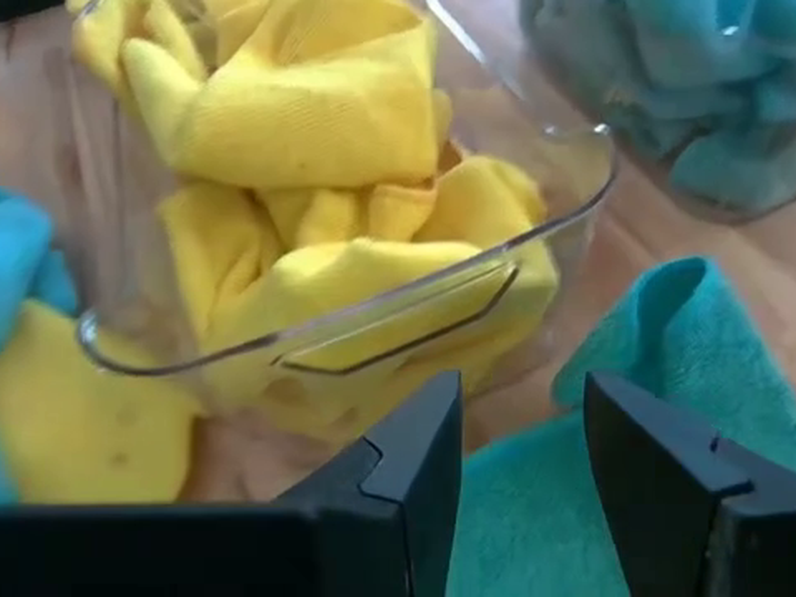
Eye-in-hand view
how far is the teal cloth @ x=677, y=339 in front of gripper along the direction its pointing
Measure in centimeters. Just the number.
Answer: 9
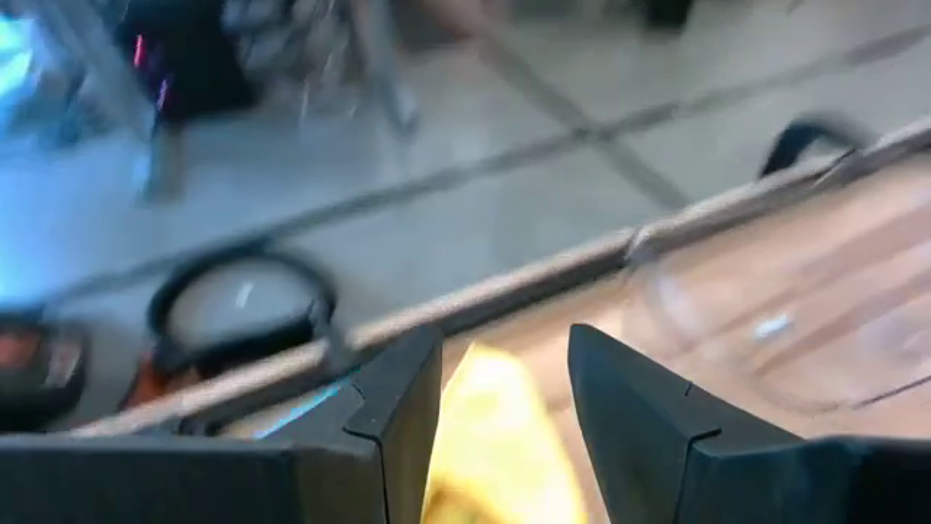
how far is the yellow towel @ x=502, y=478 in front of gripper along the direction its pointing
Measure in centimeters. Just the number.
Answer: 10
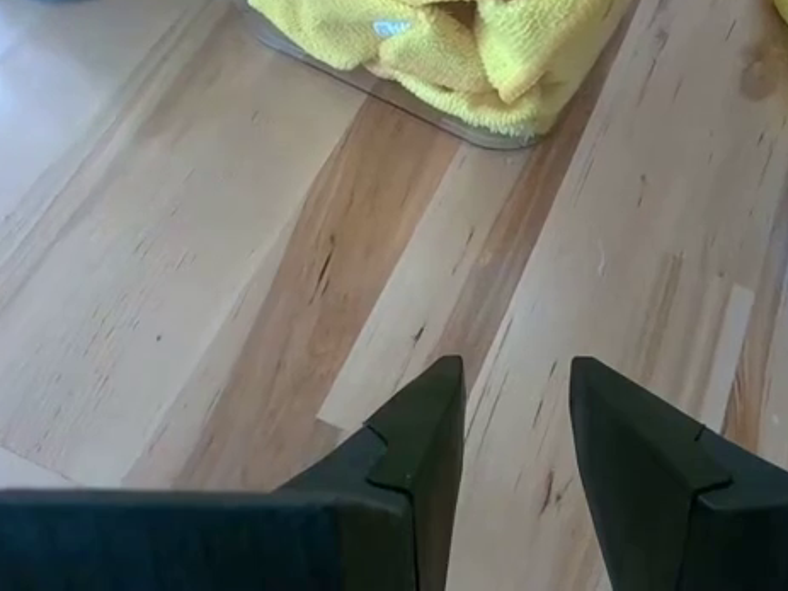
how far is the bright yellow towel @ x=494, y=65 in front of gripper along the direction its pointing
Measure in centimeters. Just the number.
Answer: 10
